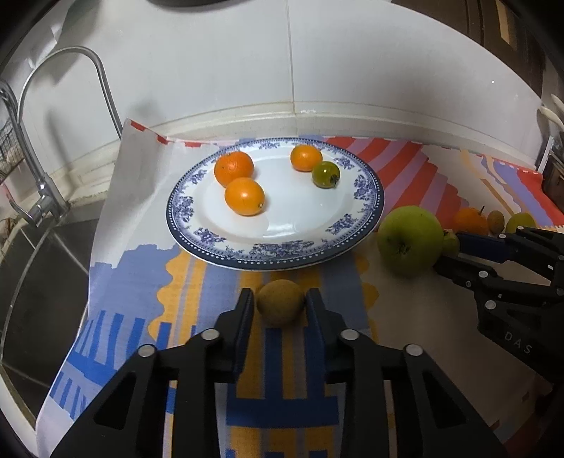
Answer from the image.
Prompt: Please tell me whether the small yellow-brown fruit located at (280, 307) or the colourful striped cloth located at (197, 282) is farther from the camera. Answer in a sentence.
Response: The colourful striped cloth lies farther out.

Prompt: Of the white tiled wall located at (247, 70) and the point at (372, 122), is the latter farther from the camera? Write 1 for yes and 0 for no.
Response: 1

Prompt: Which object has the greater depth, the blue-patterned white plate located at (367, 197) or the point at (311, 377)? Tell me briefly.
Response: the blue-patterned white plate located at (367, 197)

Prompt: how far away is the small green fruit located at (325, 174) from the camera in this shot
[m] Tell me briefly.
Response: Close to 0.199 meters.

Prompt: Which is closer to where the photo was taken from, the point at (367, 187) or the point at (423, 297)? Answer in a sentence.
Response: The point at (423, 297) is nearer the lens.

